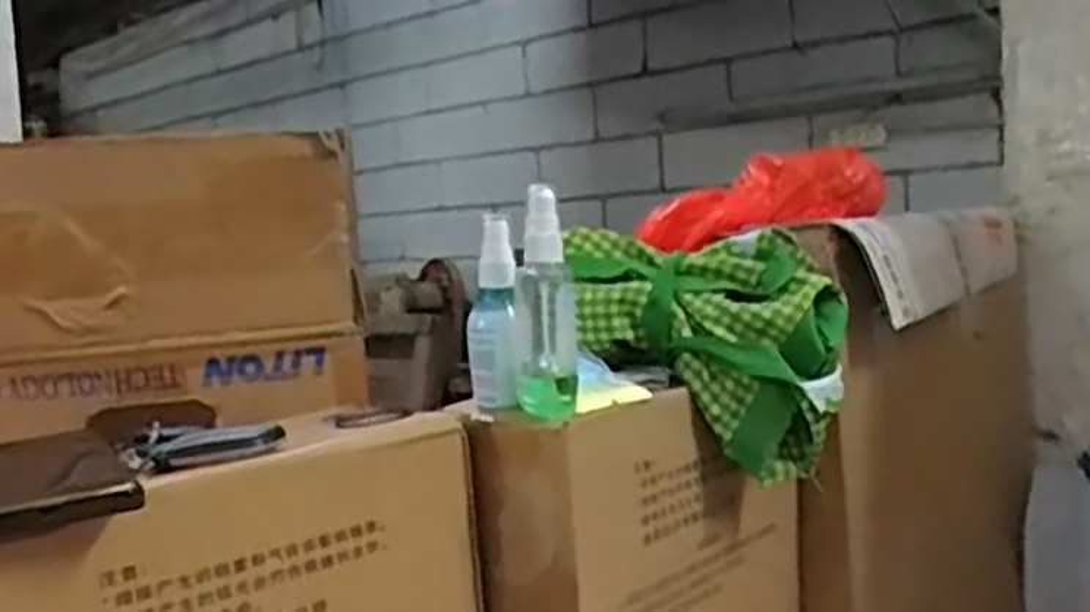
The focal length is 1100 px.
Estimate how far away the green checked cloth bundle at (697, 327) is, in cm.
74.9
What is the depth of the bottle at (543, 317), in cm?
65.5
